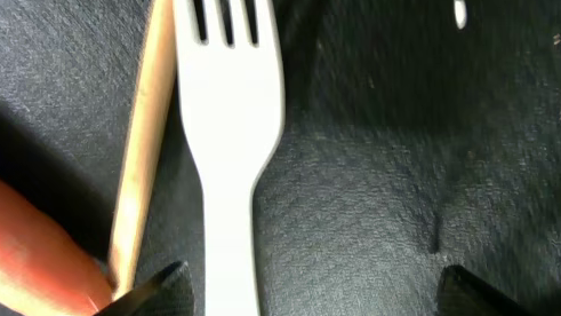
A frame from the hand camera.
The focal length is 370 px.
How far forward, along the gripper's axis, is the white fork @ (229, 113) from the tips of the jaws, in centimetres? about 1.5 centimetres
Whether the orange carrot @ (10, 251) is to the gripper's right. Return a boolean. false
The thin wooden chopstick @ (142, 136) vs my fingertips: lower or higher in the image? higher
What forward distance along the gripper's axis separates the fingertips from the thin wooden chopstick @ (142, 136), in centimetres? about 1.7 centimetres
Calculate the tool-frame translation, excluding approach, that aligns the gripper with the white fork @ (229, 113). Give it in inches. 0.8 inches left, 1.6 inches up
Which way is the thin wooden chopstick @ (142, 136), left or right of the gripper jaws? left
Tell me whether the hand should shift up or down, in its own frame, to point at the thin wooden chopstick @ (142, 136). up
